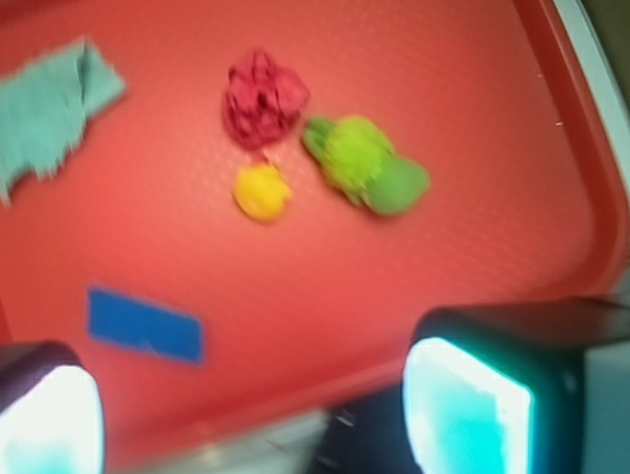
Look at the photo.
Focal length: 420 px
> What's nearer the camera in this picture, the surface at x=117, y=206 or the surface at x=603, y=230?
The surface at x=117, y=206
> Please compute the straight-line distance between the surface at x=403, y=31 and the surface at x=329, y=114. (Unit: cm) No need to be exact. Don't use digits.
Eight centimetres
> Looking at this photo, what's the depth of the surface at x=621, y=191? (Unit: cm) No need to be exact. Don't use digits.
Twenty-eight centimetres
> In this photo, does the surface at x=153, y=463 lie less than 10 centimetres from the point the shot was taken from?
No
